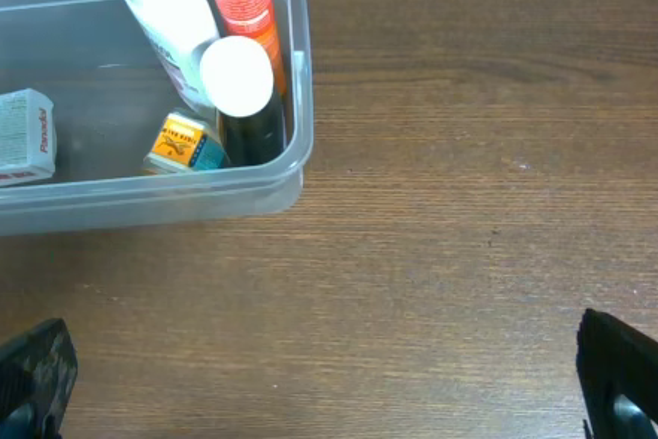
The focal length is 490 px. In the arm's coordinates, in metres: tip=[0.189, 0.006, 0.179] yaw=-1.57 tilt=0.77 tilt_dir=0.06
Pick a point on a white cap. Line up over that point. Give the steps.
White cap: at (236, 63)
Spot straight below the gripper: (325, 342)
Gap right in the picture ≈ -0.034 m
Gap up in the picture ≈ 0.112 m
Picture right, in the arm's axes = (cos(yaw), sin(yaw)) = (cos(-1.57), sin(-1.57)) = (0.001, -1.000)
Picture up, in the arm's axes = (-sin(yaw), cos(yaw)) = (1.000, 0.001)
Move = gap right * picture right + gap up * picture up = -0.034 * (0.001, -1.000) + 0.112 * (1.000, 0.001) = (0.112, 0.034) m
Target = tip + move = (0.189, 0.006) + (0.112, 0.034) = (0.301, 0.040) m
Length of the move = sqrt(0.112^2 + 0.034^2) = 0.117 m
Lined up to begin with (within 0.02 m)? 0.117 >= 0.02, so no
